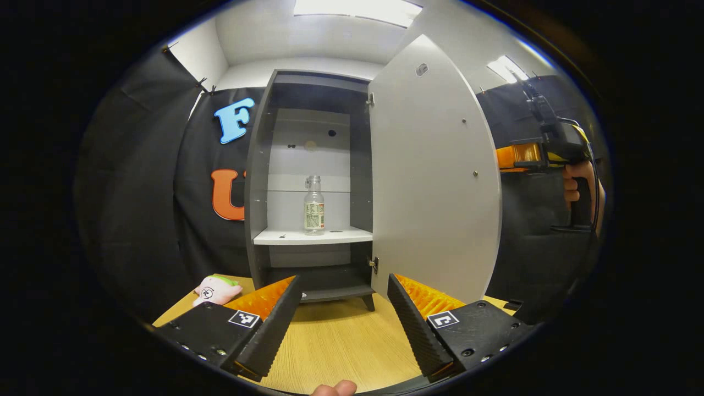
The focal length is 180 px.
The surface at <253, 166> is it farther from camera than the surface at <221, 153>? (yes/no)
No.
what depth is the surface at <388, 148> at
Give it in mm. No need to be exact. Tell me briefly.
Around 427 millimeters.
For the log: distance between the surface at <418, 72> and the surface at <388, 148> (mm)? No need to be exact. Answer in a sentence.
It's about 243 millimeters.
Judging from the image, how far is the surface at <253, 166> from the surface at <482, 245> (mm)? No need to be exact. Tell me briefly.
About 506 millimeters.
